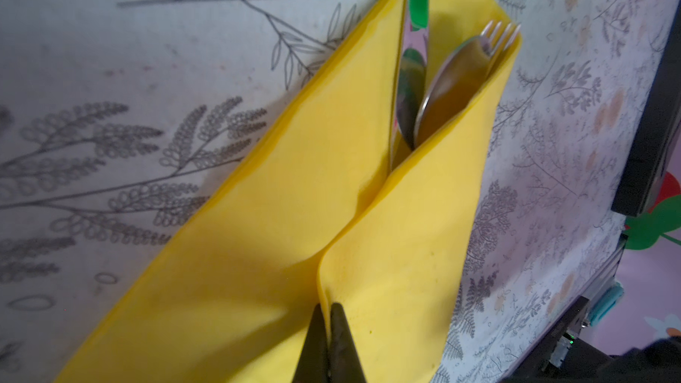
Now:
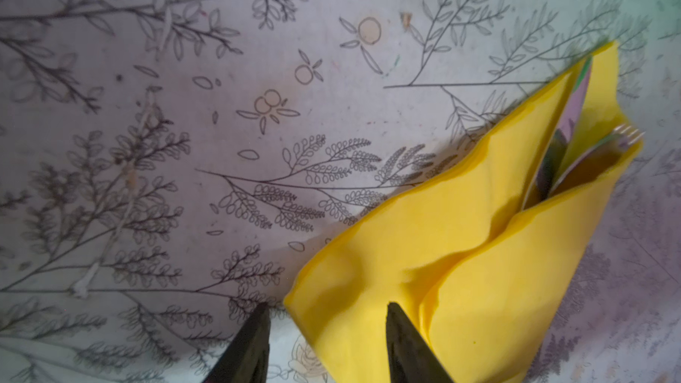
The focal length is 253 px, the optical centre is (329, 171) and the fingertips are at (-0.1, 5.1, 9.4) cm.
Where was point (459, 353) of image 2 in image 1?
[363, 347]
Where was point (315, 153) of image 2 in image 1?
out of view
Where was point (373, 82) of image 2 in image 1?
out of view
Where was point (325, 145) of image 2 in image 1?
[16, 125]
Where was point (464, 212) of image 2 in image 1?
[324, 183]
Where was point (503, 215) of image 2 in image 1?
[374, 183]
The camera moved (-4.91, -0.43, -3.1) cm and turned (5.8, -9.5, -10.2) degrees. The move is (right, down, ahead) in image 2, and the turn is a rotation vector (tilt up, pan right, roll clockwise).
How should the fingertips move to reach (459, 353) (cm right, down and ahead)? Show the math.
In image 1: (363, 347)
Lens distortion: small
Corrected for the turn = (363, 347) rotated by (-5.8, 9.5, 10.2) degrees = (373, 401)
Disparity in x = 373 - 459 = -86 px
Pixels from centre = 373 - 329 = 44 px
Depth = (focal length × move right - pixels from centre × move ahead) / disparity = (253 × (-4.91) - 44 × (-3.1)) / (-86) = (-1242.23 - (-136.4)) / (-86) = -1105.83 / (-86) = 12.9 cm
Right of the camera ≈ 6.7 cm
Down from the camera ≈ 8.7 cm
From the fingertips = (right, down, depth) - fingertips = (6.7, 8.7, 12.9) - (-0.1, 5.1, 9.4) = (6.8, 3.6, 3.5) cm
Between the fingers? no
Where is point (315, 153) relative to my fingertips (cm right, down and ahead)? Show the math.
In image 1: out of view, so can't triangulate
Depth ≈ 9.1 cm
Right of the camera = (x - centre x) × depth / focal length = (315 - 329) × 9.1 / 253 = -0.5 cm
Down from the camera = (y - centre y) × depth / focal length = (153 - 171) × 9.1 / 253 = -0.6 cm
From the fingertips = (right, down, depth) - fingertips = (-0.5, -0.6, 9.1) - (-0.1, 5.1, 9.4) = (-0.4, -5.7, -0.3) cm
Between the fingers? no
